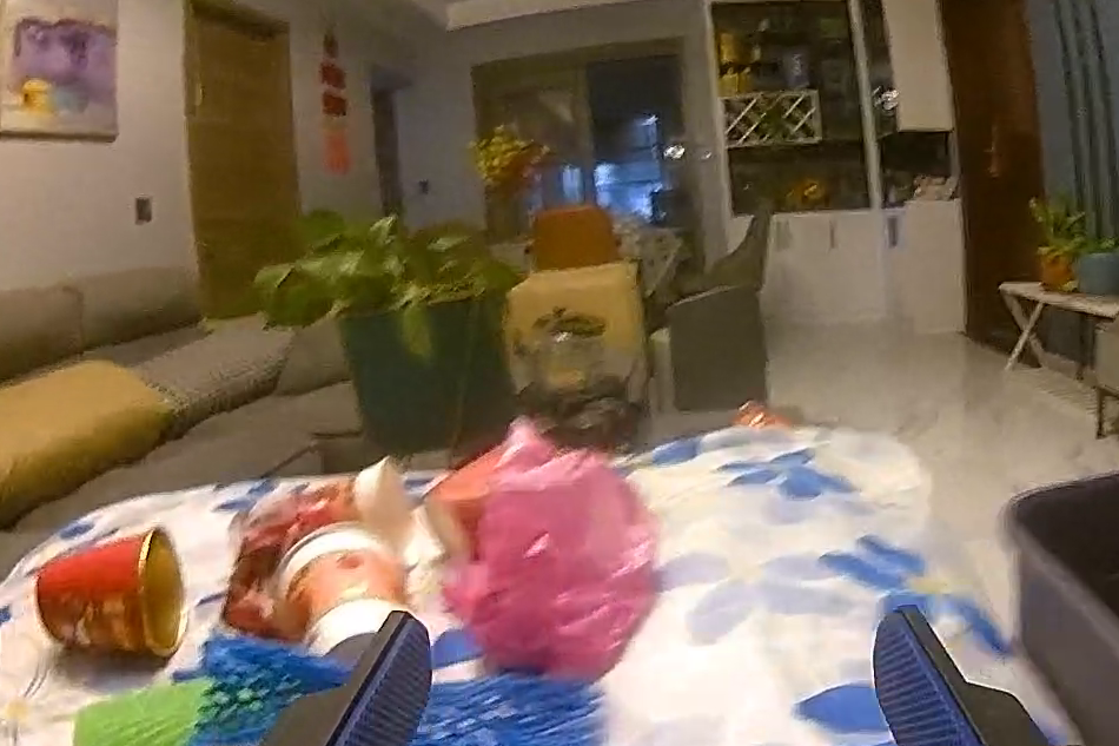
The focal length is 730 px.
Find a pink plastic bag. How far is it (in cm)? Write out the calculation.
Position in the image: (557, 587)
Opposite edges: (477, 530), (652, 604)
Apparent size = √((652 - 477)² + (604 - 530)²) = 190 px
Actual size ≈ 8.5 cm
Depth = focal length × actual size / apparent size = 730 × 8.5 / 190 = 32.7 cm
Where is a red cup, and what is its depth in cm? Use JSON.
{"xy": [112, 598], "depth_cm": 31.0}
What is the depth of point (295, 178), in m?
3.267
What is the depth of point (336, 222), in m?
0.652
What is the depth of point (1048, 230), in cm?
252.4
